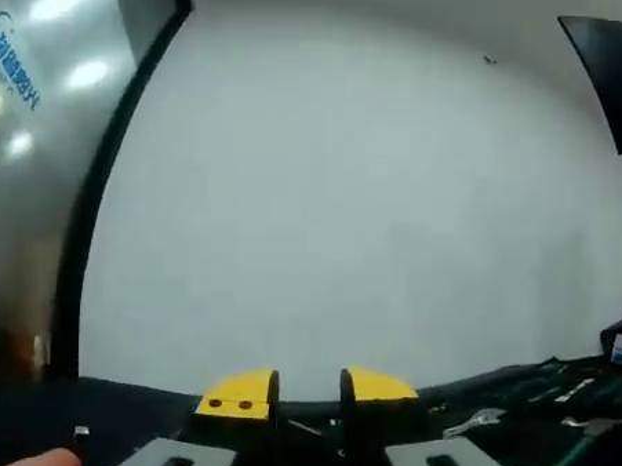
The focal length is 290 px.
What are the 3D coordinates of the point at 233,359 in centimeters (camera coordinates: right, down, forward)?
(-16.7, 27.3, 57.7)

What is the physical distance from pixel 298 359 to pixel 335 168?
1.628 ft

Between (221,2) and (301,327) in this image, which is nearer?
(301,327)

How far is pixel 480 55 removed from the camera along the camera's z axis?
1248 millimetres

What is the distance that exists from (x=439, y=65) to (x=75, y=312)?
5.292 ft

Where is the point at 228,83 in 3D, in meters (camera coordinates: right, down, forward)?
(-0.270, -0.496, 0.849)

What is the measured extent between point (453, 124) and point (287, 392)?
1018 millimetres

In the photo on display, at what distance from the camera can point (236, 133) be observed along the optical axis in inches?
30.63

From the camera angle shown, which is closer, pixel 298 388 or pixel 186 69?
pixel 298 388

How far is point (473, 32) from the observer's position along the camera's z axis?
1.225 metres

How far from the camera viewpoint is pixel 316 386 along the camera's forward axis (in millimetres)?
585

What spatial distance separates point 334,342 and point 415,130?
0.712m

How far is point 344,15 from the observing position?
3.698 feet

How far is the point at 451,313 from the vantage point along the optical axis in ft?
2.276

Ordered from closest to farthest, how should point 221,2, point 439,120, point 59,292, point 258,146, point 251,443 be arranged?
point 251,443 < point 59,292 < point 258,146 < point 439,120 < point 221,2

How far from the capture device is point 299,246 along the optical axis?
69.1 centimetres

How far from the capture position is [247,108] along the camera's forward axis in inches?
32.16

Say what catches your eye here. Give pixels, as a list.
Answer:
- blue logo (10, 55)
